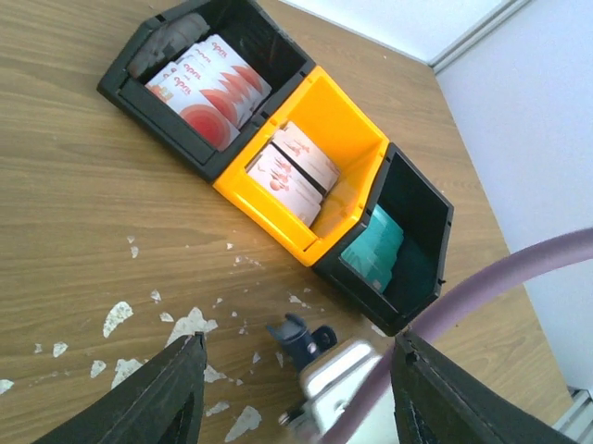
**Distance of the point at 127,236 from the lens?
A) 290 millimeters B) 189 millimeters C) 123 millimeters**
A

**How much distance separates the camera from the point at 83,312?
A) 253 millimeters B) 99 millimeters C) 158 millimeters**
A

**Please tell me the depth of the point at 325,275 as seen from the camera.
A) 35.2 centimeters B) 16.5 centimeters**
A

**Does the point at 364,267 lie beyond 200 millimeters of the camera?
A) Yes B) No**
A

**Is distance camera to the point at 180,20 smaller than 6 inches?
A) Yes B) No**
B

